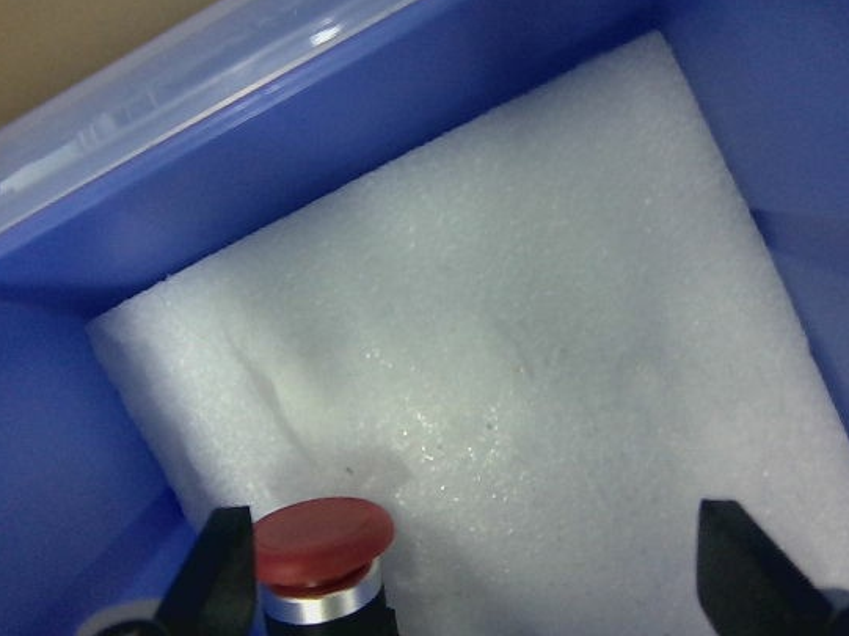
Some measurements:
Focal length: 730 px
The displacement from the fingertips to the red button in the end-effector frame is 1.4 inches left, 0.3 inches down and 0.1 inches forward.
